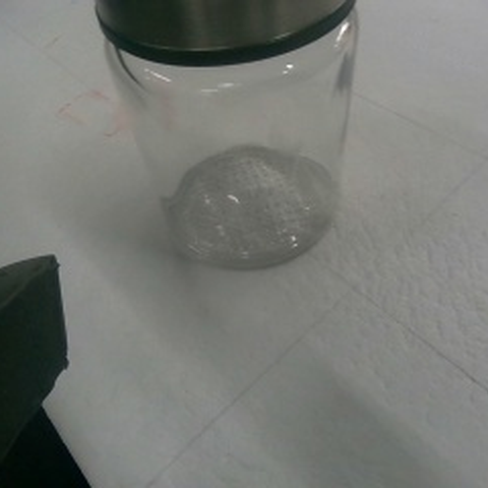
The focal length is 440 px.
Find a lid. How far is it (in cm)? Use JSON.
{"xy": [198, 33], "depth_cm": 10.1}
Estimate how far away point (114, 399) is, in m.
0.151
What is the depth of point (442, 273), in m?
0.165
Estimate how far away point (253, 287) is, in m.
0.171
